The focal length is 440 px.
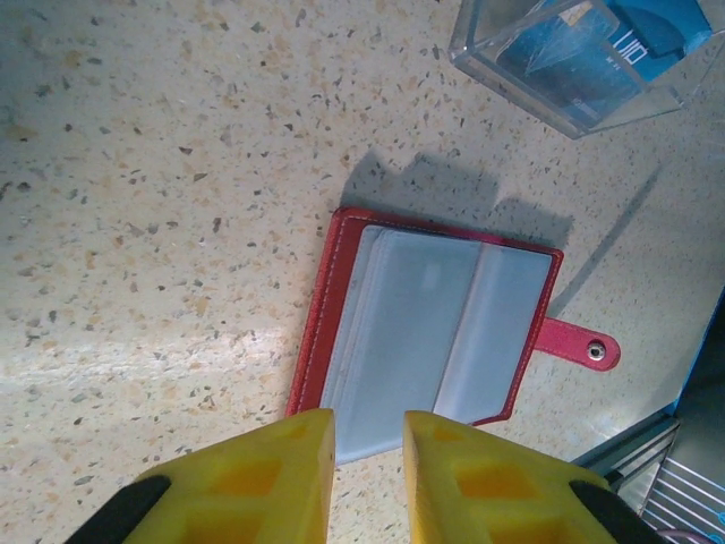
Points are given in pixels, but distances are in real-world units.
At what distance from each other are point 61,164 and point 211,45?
0.046 metres

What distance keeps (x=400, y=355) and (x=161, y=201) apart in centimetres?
10.7

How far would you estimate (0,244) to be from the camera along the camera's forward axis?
9.7cm

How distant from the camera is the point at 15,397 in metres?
0.108

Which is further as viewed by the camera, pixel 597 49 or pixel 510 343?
pixel 510 343

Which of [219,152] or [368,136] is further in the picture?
[368,136]

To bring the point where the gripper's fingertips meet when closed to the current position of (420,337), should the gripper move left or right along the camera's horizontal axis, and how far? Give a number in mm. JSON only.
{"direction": "right", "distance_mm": 23}

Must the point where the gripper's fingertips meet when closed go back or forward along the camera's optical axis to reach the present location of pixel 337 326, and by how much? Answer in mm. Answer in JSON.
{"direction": "forward", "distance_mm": 63}

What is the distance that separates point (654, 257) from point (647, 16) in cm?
25.2

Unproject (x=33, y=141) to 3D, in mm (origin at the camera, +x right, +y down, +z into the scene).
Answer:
(-72, -28, 95)

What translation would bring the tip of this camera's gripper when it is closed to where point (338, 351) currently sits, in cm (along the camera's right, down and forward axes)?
(-1.0, -0.5, 6.6)

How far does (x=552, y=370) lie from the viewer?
300mm

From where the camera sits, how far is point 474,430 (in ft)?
0.259

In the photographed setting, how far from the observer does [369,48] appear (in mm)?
138

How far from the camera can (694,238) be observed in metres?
0.409

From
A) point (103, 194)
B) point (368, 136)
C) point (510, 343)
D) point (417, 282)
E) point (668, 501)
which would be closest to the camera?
point (103, 194)

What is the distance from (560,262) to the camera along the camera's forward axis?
0.797 ft

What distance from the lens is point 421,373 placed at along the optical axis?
0.631ft

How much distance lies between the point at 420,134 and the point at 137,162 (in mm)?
97

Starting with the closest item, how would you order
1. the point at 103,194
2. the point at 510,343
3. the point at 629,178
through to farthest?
the point at 103,194
the point at 510,343
the point at 629,178

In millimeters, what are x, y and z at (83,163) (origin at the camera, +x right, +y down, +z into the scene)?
(-65, -25, 102)

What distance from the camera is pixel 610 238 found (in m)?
0.292

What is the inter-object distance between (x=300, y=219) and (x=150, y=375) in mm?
65

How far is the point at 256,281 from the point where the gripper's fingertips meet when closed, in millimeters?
66

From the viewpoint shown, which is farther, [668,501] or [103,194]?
[668,501]

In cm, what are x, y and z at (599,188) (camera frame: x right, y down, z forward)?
(14.2, -4.9, 26.1)
